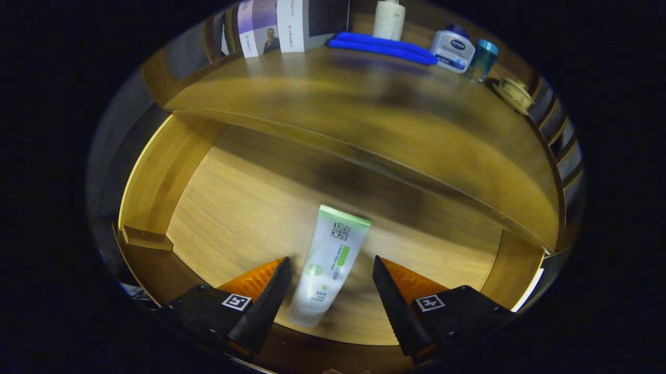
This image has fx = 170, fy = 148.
I'm checking: the tabletop seen at (364,114) further than 0.03 m from the camera? Write 1 for yes and 0 for no.
1
For this image, determine the depth of pixel (308,208). [meters] Number only.
0.171
Depth to the drawer seen at (234,208), please. [meters] Number only.
0.168
What is the direct line distance between pixel (296,113) and pixel (474,239)? [meters] Number only.
0.246
Using depth, how far is the tabletop seen at (364,114) from the drawer seen at (234,208)? [meters] Number only.
0.170
Of pixel (259,168) and pixel (450,157), which has the smaller depth?
pixel (450,157)
Tell me how far into the scene pixel (350,172) sits, measured from the camera. [meters] Number only.
0.183
Which is the closer of the two, pixel (296,113) or pixel (474,239)?
pixel (296,113)
